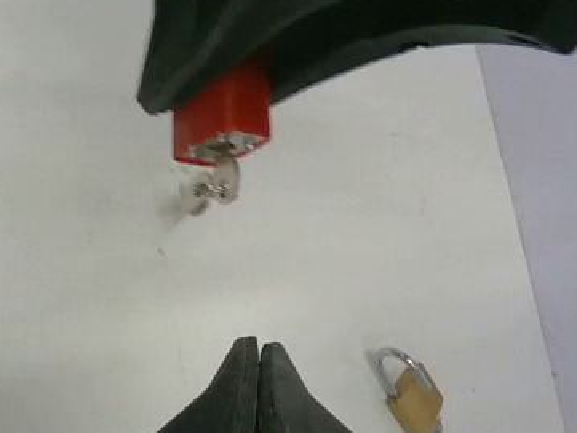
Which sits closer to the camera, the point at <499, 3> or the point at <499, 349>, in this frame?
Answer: the point at <499, 3>
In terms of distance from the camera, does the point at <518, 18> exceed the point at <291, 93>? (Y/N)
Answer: N
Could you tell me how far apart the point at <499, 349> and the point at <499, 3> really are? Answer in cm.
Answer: 52.2 centimeters
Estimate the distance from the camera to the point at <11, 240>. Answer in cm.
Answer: 32.4 centimeters
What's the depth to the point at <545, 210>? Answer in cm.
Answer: 68.2 centimeters
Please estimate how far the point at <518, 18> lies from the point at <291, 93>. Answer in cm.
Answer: 7.3 centimeters
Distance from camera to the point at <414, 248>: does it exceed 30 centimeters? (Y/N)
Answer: Y
